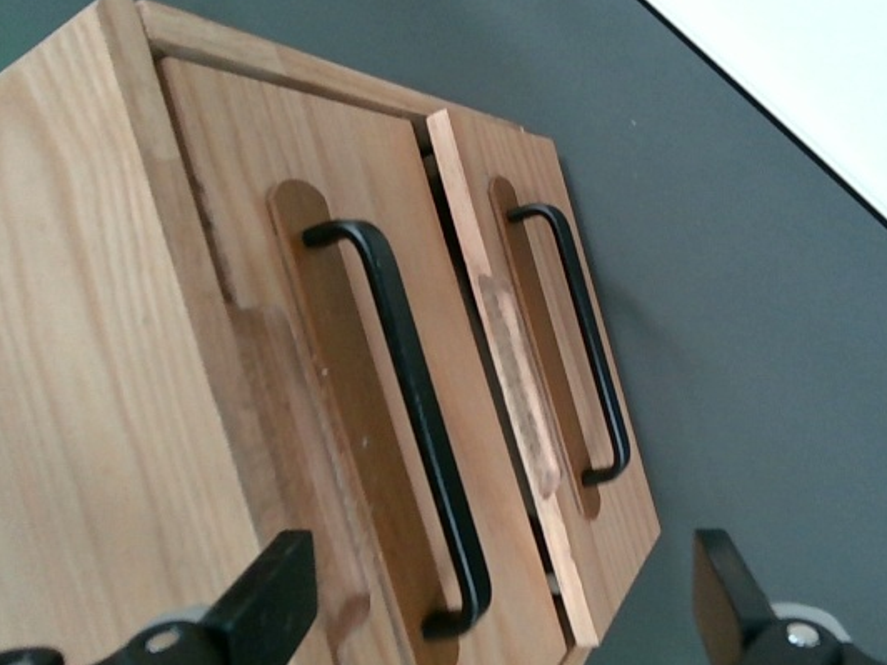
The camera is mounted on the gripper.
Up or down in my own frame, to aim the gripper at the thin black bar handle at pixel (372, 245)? up
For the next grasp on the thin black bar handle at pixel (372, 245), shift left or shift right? left
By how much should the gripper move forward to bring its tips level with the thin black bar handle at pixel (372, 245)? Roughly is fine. 4 inches
